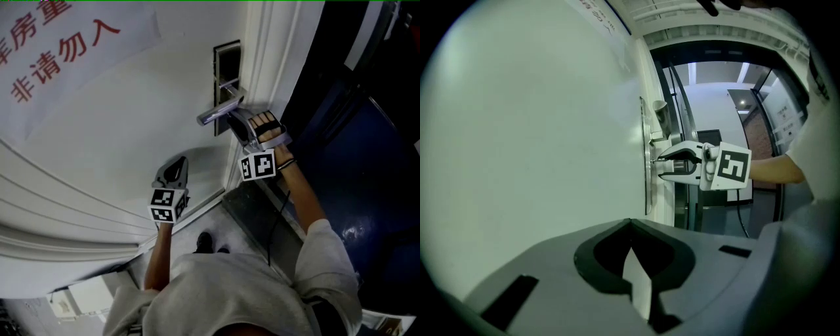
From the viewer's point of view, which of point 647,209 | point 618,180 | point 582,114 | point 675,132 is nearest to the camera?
point 582,114

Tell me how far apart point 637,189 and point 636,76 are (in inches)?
13.53

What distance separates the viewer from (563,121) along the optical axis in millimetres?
70

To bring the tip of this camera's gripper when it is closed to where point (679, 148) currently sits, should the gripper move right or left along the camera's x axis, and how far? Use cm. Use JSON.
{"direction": "right", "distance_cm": 11.5}

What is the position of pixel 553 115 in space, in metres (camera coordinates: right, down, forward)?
(-0.060, -0.042, 0.063)

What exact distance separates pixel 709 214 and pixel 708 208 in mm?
481

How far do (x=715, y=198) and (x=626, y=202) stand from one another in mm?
3361

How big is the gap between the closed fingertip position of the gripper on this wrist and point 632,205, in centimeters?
6.0

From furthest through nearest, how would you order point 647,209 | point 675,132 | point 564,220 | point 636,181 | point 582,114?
point 675,132 > point 647,209 > point 636,181 > point 582,114 > point 564,220

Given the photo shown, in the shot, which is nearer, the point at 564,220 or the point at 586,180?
the point at 564,220

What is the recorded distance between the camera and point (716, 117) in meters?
2.375

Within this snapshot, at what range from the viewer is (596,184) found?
102 mm

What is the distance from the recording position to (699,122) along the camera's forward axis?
2.618 m

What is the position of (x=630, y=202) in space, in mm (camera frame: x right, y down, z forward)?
(2, 57, 165)

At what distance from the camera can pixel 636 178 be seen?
19.2 centimetres

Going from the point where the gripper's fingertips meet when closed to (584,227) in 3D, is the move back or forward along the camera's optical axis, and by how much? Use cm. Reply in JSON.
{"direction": "back", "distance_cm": 2.9}

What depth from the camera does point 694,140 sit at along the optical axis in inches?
21.19

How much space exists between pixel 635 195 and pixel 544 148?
16.0 centimetres

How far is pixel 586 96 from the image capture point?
3.56 inches

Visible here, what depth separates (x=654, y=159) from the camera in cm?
26.8

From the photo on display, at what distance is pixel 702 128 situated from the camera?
2.561 meters

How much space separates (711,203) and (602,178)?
339.5cm

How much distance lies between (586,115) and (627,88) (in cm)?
16.1

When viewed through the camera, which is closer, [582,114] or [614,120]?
[582,114]

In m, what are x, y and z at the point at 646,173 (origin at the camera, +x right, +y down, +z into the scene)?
(0.041, 0.011, 0.235)

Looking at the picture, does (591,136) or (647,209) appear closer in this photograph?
(591,136)

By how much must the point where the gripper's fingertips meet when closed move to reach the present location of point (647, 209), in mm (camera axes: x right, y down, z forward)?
(36, 44, 114)
